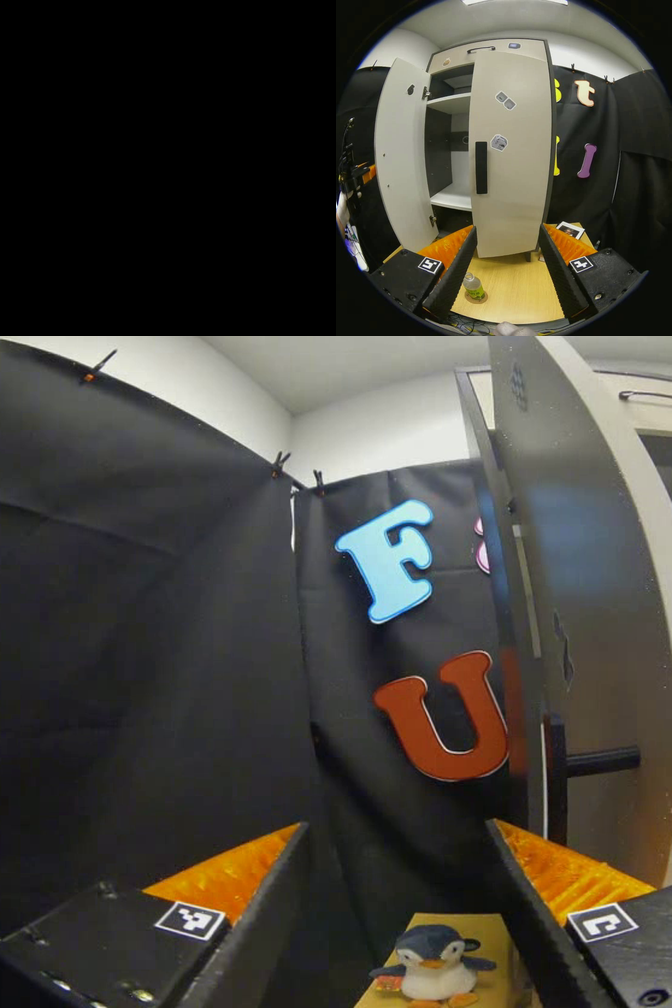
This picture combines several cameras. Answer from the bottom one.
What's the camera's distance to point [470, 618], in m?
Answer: 0.928 meters
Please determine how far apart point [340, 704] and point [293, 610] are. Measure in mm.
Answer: 316 millimeters
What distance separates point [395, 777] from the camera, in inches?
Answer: 38.6 inches
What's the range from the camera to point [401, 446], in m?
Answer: 1.301 meters
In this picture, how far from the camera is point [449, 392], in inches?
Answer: 48.6 inches
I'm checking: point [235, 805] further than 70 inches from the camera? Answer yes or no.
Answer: No
